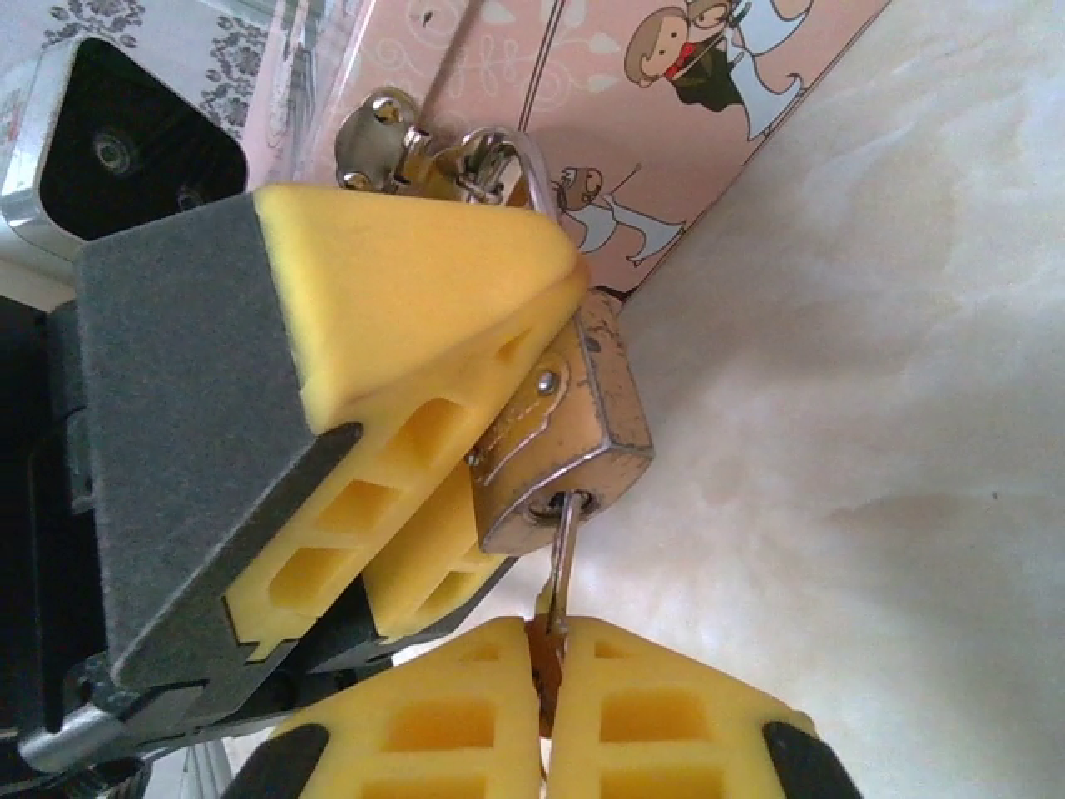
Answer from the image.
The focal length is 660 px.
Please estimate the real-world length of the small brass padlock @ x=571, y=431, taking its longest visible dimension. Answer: 32 mm
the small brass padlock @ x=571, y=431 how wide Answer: 19 mm
